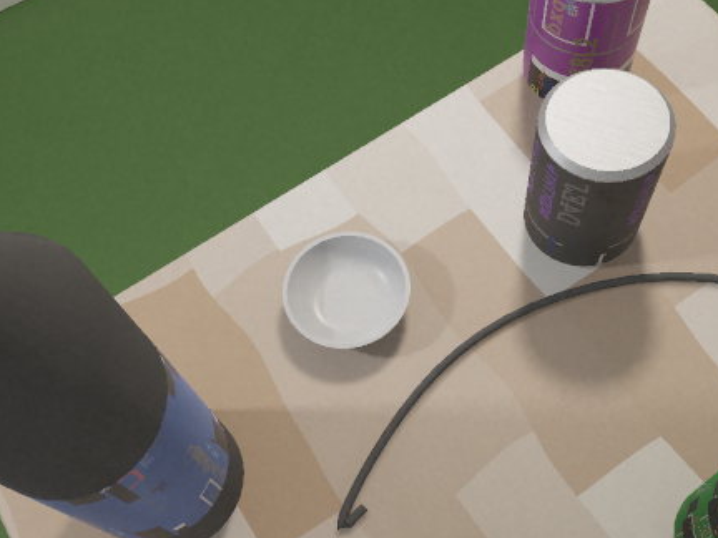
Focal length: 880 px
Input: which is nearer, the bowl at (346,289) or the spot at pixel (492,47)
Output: The bowl at (346,289).
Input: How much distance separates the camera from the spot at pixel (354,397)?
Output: About 538 millimetres.
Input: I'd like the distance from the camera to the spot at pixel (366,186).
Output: About 604 millimetres.
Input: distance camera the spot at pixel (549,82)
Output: About 596 millimetres.
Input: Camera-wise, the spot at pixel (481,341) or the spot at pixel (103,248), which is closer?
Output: The spot at pixel (481,341).
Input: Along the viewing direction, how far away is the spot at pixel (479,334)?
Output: About 542 millimetres.
